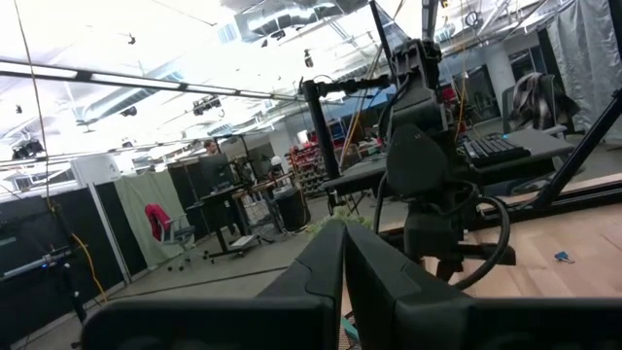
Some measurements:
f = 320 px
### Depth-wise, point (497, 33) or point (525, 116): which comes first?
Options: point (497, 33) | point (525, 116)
point (525, 116)

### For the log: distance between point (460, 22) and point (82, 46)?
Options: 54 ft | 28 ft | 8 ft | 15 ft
15 ft

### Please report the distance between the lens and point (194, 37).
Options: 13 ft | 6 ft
13 ft

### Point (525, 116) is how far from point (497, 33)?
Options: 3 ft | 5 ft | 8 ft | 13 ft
8 ft

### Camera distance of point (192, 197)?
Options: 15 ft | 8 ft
15 ft

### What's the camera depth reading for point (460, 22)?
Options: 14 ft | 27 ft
14 ft

